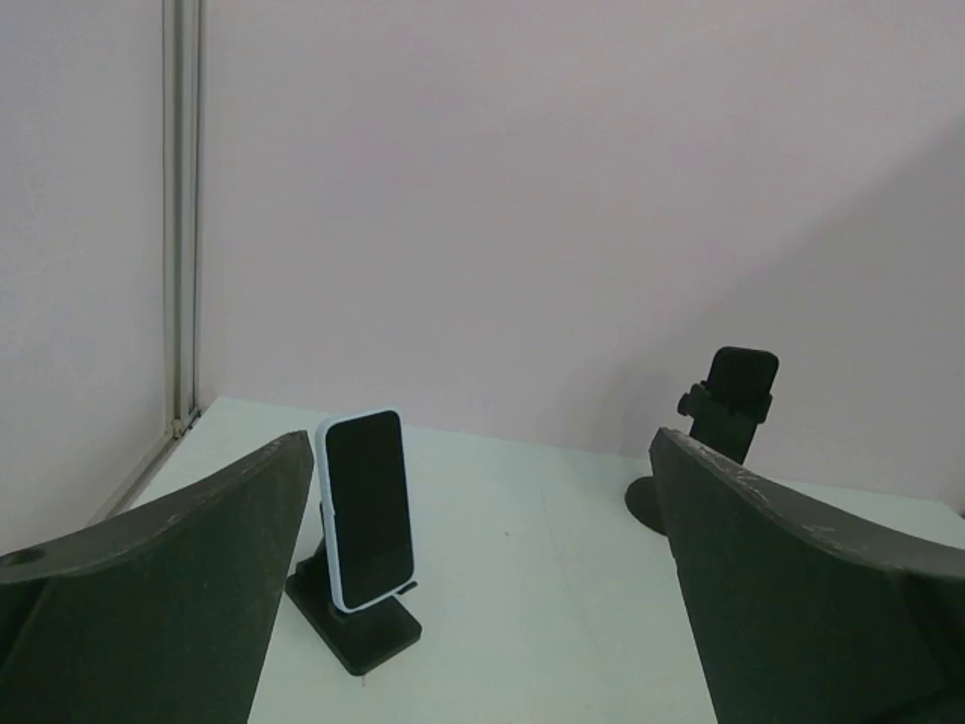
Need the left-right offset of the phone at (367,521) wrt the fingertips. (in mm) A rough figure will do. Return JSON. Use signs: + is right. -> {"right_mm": -90}
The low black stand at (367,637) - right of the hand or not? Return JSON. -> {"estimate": false}
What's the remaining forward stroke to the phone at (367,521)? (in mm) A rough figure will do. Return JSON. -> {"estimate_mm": 115}
